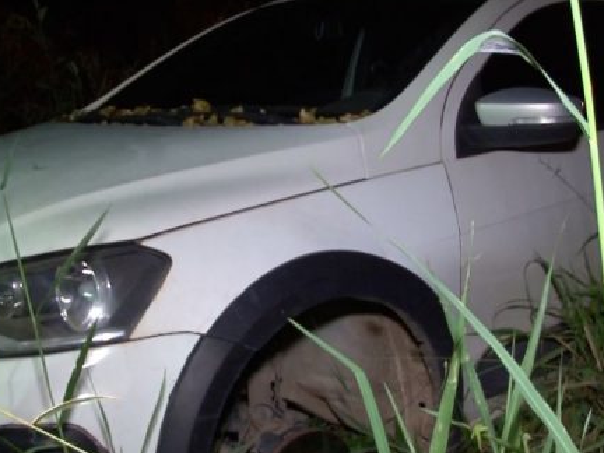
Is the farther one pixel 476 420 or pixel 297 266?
pixel 476 420

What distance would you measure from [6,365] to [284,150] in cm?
90

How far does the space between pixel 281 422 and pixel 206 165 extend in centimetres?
66

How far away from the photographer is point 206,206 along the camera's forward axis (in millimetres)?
2536

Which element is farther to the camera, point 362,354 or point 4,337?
point 362,354

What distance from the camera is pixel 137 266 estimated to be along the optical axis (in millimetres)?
2371

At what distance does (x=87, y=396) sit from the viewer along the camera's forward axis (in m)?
2.22

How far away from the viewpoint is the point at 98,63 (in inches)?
259

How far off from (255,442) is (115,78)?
4.71 metres

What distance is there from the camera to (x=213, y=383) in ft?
7.73

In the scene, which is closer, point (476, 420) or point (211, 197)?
point (211, 197)

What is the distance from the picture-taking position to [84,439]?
2.25 m

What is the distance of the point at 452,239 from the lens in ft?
9.78

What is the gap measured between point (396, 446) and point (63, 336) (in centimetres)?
85

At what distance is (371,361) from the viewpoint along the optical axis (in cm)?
284

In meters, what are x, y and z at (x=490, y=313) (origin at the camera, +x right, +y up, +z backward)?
(0.54, -0.25, -3.09)

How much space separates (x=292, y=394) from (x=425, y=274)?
105 centimetres

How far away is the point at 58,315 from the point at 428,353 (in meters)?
1.04

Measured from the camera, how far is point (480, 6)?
345 centimetres

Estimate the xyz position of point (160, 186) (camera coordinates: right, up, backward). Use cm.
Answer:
(-33, 9, -260)

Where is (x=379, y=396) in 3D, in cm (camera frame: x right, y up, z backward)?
(21, -46, -291)
